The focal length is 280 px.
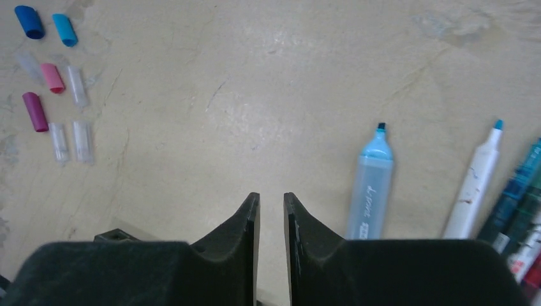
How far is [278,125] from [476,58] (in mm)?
141

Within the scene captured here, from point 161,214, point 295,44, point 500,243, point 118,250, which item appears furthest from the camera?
point 161,214

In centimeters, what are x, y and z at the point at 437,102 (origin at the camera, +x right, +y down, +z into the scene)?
(11.0, -3.7, 18.6)

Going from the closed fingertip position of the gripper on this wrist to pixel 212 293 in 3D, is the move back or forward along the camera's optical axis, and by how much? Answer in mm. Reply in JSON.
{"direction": "back", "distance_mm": 98}

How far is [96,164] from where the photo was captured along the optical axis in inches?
10.84

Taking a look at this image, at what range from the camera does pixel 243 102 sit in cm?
22.8

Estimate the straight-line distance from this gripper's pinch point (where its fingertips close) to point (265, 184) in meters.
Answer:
0.076

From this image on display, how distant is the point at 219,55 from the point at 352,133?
12.8 cm

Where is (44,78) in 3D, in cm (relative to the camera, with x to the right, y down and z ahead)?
(-24.8, -8.4, 29.3)

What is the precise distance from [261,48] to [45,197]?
0.928 feet

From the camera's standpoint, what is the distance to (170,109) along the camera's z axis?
0.248 m

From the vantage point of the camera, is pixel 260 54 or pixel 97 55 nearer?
pixel 260 54

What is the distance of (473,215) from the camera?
0.567ft

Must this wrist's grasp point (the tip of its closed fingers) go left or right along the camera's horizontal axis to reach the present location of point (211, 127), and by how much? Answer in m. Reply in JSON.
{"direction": "left", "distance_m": 0.053}

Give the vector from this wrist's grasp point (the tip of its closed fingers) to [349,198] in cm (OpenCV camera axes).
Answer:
(5.6, 0.5, 5.7)

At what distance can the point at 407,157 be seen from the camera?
193 mm

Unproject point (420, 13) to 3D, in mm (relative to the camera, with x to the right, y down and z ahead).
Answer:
(100, -98, 188)

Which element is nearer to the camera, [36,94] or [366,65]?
[366,65]

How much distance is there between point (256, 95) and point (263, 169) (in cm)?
6.0

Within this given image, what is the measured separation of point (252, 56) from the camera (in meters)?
0.224

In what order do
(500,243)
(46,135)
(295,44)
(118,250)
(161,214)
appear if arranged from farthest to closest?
(46,135), (161,214), (295,44), (500,243), (118,250)

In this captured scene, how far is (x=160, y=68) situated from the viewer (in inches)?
9.86

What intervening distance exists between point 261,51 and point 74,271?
214 millimetres

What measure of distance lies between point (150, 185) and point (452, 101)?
0.254m

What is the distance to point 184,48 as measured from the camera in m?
0.243

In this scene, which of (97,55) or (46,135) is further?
(46,135)

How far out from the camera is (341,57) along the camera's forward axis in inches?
8.04
